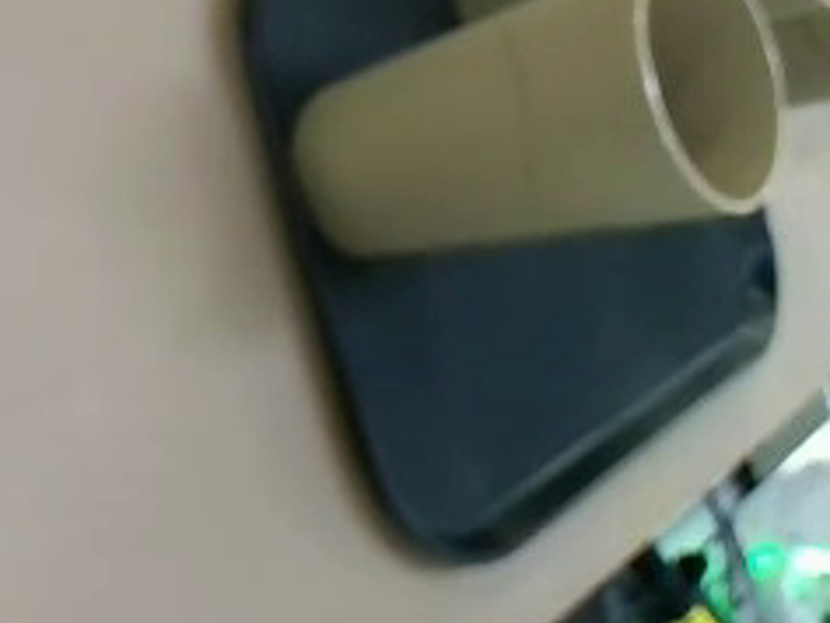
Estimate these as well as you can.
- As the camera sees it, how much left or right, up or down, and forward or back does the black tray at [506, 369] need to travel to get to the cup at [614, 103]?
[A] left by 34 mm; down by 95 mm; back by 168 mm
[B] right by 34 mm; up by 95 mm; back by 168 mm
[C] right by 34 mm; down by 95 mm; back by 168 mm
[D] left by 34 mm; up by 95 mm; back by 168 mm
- B
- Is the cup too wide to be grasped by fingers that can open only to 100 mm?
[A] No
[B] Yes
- A
